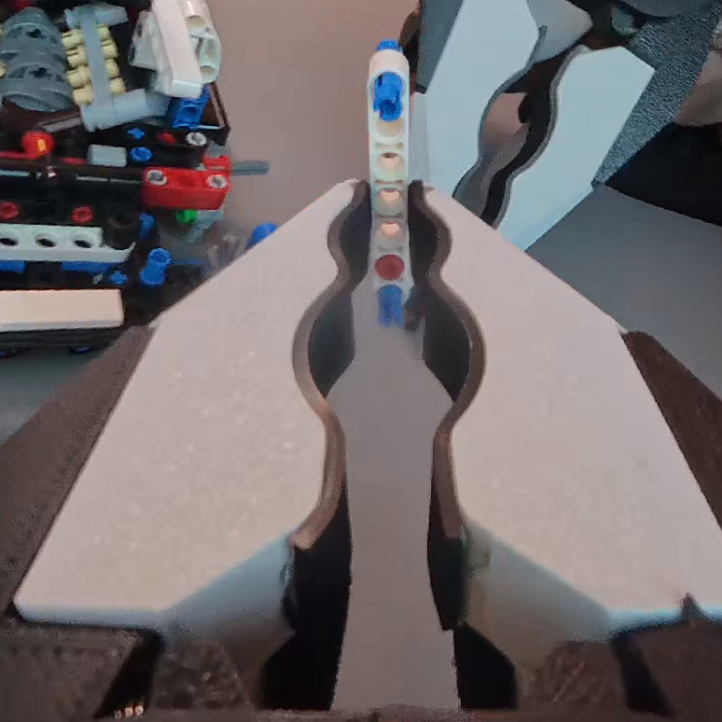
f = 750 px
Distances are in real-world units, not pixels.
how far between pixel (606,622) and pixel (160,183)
160 millimeters.

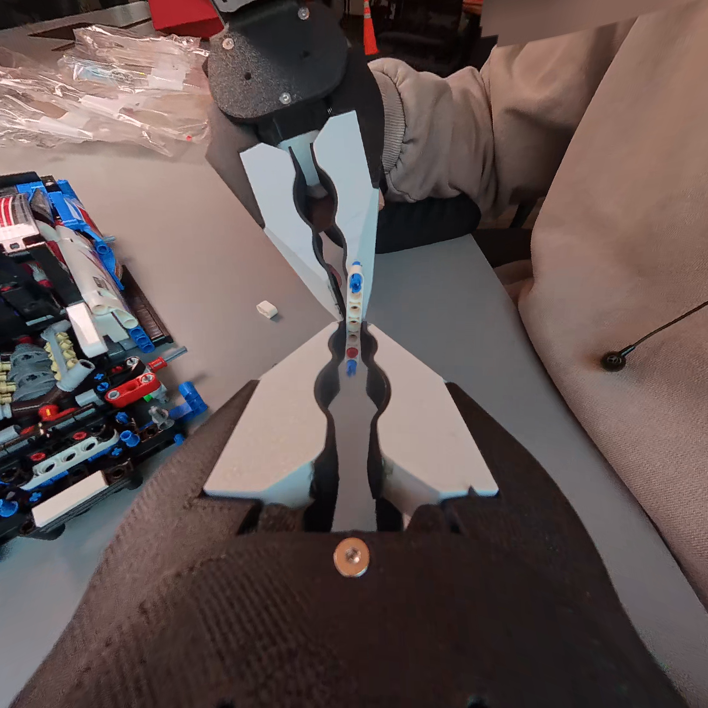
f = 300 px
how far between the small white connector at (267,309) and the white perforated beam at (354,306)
110 millimeters.

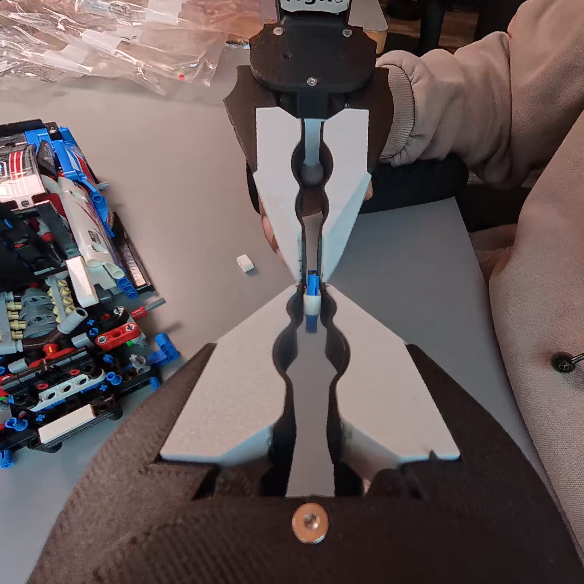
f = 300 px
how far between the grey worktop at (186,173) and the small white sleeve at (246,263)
148 millimeters.

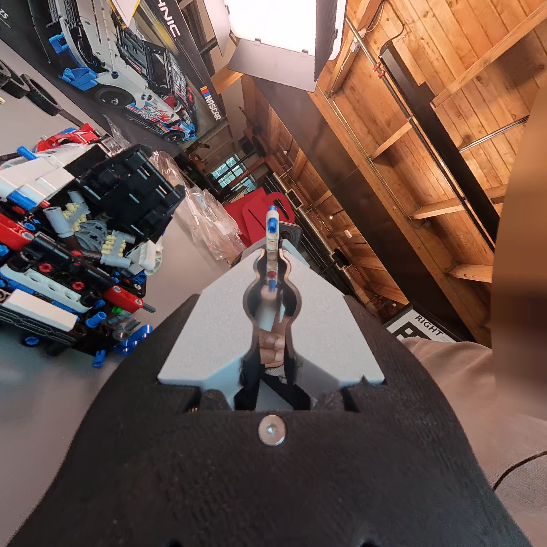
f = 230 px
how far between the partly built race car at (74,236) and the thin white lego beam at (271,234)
116 millimeters.

